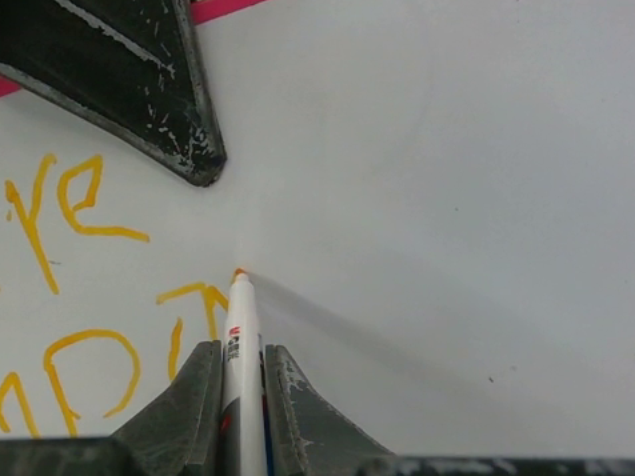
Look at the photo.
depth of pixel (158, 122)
approximately 15.7 cm
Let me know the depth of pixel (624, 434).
approximately 20.8 cm
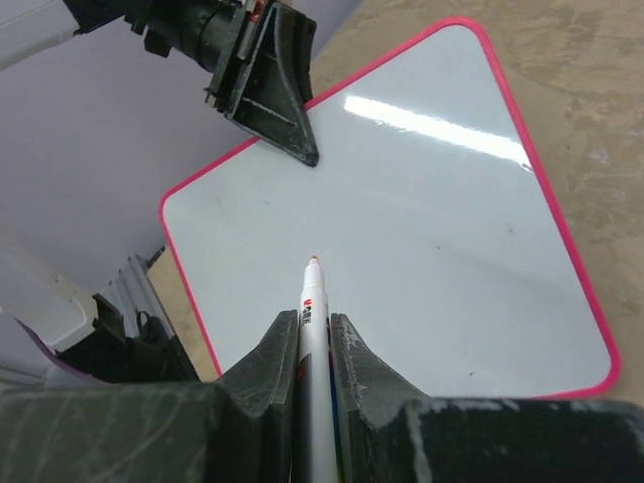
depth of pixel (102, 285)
approximately 82.8 cm
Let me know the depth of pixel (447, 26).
approximately 29.4 cm
